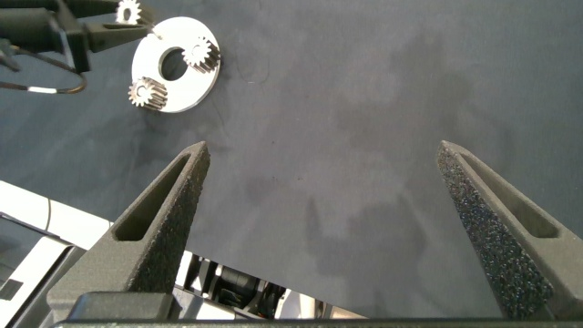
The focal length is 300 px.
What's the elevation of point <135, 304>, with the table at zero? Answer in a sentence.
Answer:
Measured up from the table, point <135, 304> is at 30.1 cm.
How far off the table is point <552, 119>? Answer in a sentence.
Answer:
Relative to the table, the height of point <552, 119> is 0.0 cm.
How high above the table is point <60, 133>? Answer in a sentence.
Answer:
Point <60, 133> is 0.0 cm above the table.
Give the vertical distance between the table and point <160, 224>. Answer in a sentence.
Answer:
Relative to the table, the height of point <160, 224> is 28.3 cm.
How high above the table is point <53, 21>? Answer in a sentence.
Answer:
Relative to the table, the height of point <53, 21> is 14.9 cm.
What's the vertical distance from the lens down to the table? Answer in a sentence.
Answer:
The camera is 35.5 cm above the table.
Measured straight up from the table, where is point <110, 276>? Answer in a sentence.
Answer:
Relative to the table, the height of point <110, 276> is 29.7 cm.
